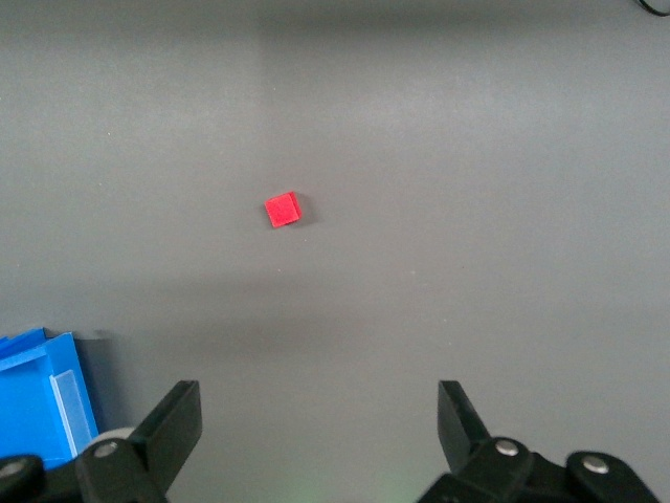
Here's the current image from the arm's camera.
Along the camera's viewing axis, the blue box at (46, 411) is 593 mm out.
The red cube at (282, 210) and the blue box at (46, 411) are 463 mm apart.
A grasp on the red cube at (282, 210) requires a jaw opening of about 43 mm.
